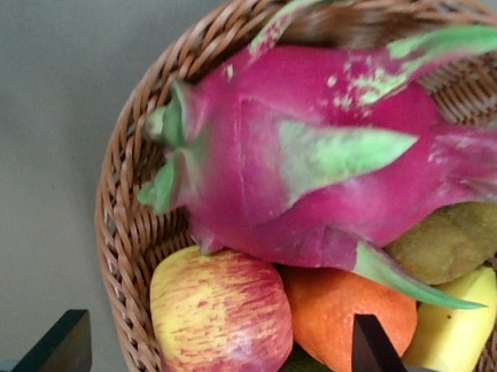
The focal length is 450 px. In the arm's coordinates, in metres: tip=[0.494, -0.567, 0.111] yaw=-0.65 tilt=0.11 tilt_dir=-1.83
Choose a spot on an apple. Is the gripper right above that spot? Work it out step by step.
Apple: at (222, 323)
Going straight down, the gripper lands at: (223, 312)
Gap right in the picture ≈ -0.001 m
Gap up in the picture ≈ -0.004 m
Picture right, in the arm's axes = (cos(yaw), sin(yaw)) = (cos(-0.65), sin(-0.65)) = (0.796, -0.605)
Picture up, in the arm's axes = (-sin(yaw), cos(yaw)) = (0.605, 0.796)
Move = gap right × picture right + gap up × picture up = -0.001 × (0.796, -0.605) + (-0.004) × (0.605, 0.796) = (-0.003, -0.003) m
New position = tip + move = (0.494, -0.567) + (-0.003, -0.003) = (0.491, -0.570) m
Length of the move = √((-0.003)² + (-0.003)²) = 0.004 m
Lined up (within 0.02 m)? 0.004 < 0.02, so yes
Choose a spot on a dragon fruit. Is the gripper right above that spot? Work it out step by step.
Dragon fruit: at (316, 161)
Going straight down, the gripper lands at: (223, 312)
Gap right in the picture ≈ 0.033 m
Gap up in the picture ≈ 0.066 m
Picture right, in the arm's axes = (cos(yaw), sin(yaw)) = (cos(-0.65), sin(-0.65)) = (0.796, -0.605)
Picture up, in the arm's axes = (-sin(yaw), cos(yaw)) = (0.605, 0.796)
Move = gap right × picture right + gap up × picture up = 0.033 × (0.796, -0.605) + 0.066 × (0.605, 0.796) = (0.066, 0.033) m
New position = tip + move = (0.494, -0.567) + (0.066, 0.033) = (0.560, -0.534) m
Length of the move = √(0.066² + 0.033²) = 0.074 m
Lined up (within 0.02 m)? 0.074 ≥ 0.02, so no
